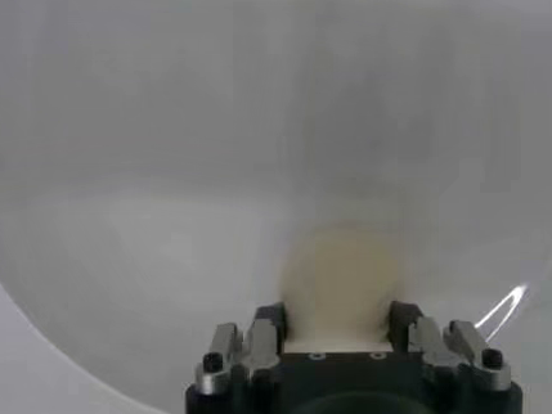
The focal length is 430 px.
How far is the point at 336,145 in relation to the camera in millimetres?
224

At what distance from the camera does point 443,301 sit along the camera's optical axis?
0.767 feet

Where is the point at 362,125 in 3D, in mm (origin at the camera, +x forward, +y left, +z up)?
(222, -46, 43)

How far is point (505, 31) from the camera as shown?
0.211 meters

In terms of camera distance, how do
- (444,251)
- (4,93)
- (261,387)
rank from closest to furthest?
(261,387), (4,93), (444,251)

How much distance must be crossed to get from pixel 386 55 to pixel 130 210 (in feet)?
0.504

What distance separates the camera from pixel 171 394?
0.754 feet

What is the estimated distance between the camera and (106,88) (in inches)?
8.43

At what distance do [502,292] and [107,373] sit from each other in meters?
0.222

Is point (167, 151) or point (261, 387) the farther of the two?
point (167, 151)

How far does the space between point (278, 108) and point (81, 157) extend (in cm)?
10.0

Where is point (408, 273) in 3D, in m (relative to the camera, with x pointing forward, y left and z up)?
(0.232, -0.075, -0.037)

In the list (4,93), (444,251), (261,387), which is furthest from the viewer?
(444,251)

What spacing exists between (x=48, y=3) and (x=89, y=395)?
195 mm

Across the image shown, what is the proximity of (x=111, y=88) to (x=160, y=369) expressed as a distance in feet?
0.479

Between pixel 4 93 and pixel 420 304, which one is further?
pixel 420 304

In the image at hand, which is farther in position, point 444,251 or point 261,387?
point 444,251

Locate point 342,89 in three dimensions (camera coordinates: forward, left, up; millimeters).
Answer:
(220, -35, 61)

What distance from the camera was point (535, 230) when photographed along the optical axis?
227mm

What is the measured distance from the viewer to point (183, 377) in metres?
0.231

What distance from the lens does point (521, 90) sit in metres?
0.215

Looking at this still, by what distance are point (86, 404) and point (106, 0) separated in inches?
8.08

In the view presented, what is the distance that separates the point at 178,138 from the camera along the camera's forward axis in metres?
0.219
